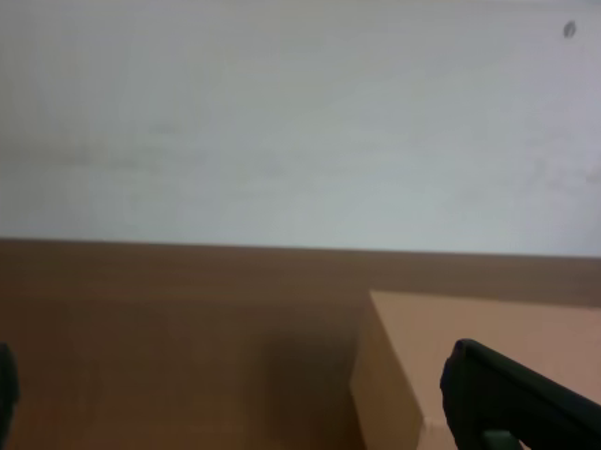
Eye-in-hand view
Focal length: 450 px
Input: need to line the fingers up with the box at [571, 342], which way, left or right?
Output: right
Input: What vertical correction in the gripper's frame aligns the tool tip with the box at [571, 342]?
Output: down by 6.4 inches
